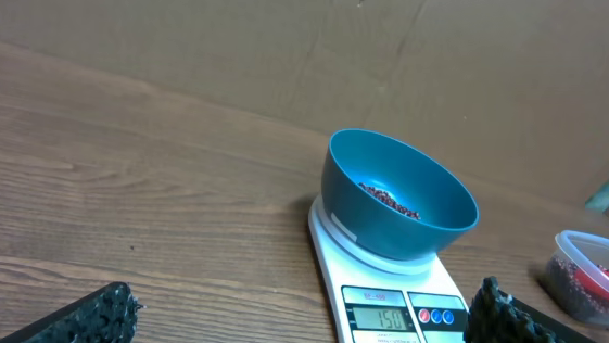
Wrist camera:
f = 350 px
Hand cam up/down from the gripper axis for the white scale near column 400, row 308 ... Down.
Image vertical correction to aim the fingers at the display ... Down.
the blue bowl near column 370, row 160 fingertip range ... 354mm.
left or right from the jaws to the display ... Right.
the white scale lateral side relative to the gripper ... Right.
fingertip plane to the white scale ... 167mm.
